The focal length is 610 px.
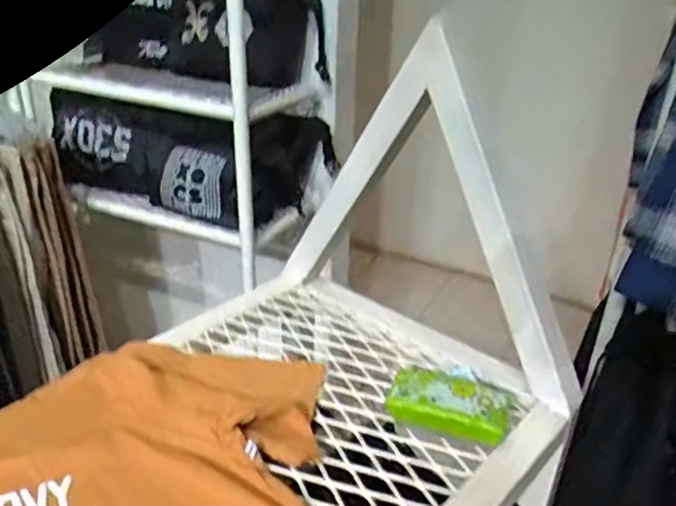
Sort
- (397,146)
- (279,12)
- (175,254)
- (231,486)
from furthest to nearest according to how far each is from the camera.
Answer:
(175,254), (279,12), (397,146), (231,486)

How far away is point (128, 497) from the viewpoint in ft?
1.619

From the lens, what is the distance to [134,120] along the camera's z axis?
1.401m

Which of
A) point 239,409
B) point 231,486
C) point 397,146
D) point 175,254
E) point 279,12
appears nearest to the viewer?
point 231,486

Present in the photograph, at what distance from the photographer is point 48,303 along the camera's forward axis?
1.379m

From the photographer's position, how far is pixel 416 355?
0.678 m

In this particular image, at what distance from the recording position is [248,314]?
726 millimetres

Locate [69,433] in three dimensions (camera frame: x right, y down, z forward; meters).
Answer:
(-0.238, 0.159, 0.541)

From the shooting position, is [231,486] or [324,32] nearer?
[231,486]

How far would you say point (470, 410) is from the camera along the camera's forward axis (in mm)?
538

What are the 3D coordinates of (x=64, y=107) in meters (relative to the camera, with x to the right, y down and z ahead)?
(-0.646, -0.344, 1.446)

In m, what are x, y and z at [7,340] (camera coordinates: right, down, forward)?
(-0.701, 0.186, 1.299)

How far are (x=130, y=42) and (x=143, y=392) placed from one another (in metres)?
1.134

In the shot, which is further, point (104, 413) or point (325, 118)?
point (325, 118)

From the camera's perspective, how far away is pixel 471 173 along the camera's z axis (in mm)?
565

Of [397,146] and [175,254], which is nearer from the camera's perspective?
[397,146]

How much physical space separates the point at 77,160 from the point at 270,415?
1.159 meters

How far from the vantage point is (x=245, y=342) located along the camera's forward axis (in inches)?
27.10

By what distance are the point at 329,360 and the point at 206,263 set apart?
1275mm

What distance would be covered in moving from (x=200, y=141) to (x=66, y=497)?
3.239ft

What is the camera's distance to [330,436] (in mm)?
564

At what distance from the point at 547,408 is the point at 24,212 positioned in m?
1.106

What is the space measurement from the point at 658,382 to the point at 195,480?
28.30 inches
